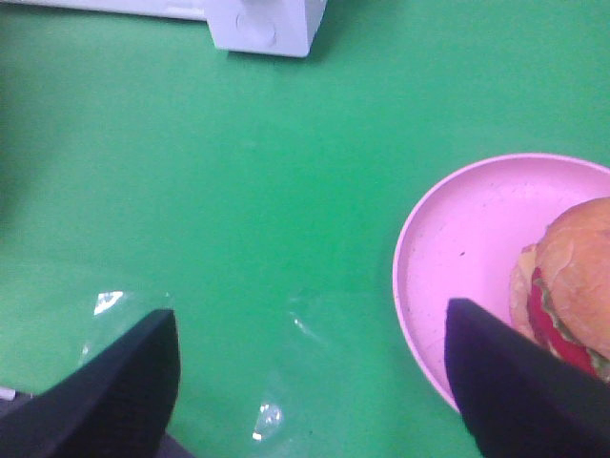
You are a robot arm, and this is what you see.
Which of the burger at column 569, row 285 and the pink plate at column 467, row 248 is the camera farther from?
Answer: the pink plate
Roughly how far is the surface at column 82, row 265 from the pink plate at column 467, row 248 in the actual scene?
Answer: about 0.299 meters
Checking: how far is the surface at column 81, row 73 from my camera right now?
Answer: about 0.474 meters
